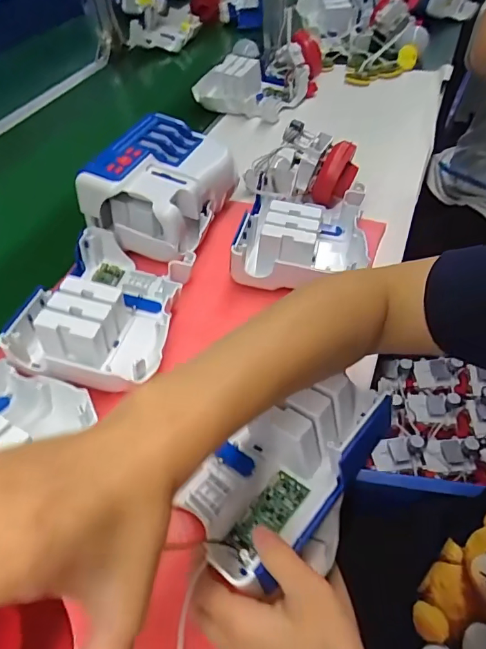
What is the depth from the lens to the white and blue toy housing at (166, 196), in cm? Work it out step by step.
Opposite edges: (204, 134), (125, 251)
Actual size across the view ≈ 17.9 cm
Size in pixels = √((204 − 125)² + (251 − 134)²) = 141 px
Focal length ≈ 440 px
Depth = focal length × actual size ÷ size in pixels = 440 × 17.9 ÷ 141 = 55.9 cm
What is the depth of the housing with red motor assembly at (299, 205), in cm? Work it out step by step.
Opposite edges: (293, 120), (293, 289)
Actual size across the view ≈ 20.4 cm
Size in pixels = 289 − 120 = 169 px
Depth = focal length × actual size ÷ size in pixels = 440 × 20.4 ÷ 169 = 53.1 cm
